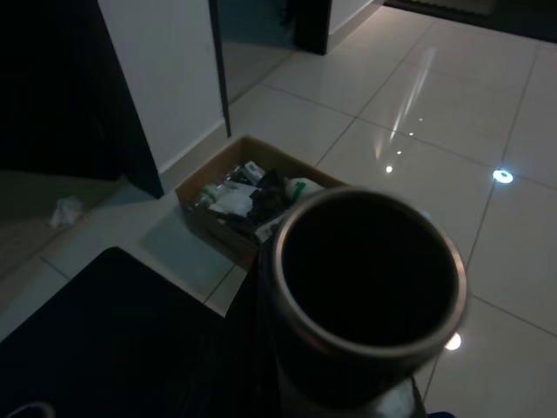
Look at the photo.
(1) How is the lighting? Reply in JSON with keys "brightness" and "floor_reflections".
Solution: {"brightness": "dim", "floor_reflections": true}
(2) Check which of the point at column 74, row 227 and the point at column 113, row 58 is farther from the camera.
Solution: point at column 74, row 227
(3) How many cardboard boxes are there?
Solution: There is one cardboard box.
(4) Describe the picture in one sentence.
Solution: A dark, open-topped cylinder with a metallic rim is seen from above in front of a cardboard box of mixed items on a shiny tiled floor.
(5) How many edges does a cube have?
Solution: Twelve edges
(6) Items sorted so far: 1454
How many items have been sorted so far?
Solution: So far, 1454 items have been sorted.
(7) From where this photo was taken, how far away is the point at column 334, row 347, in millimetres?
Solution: 56
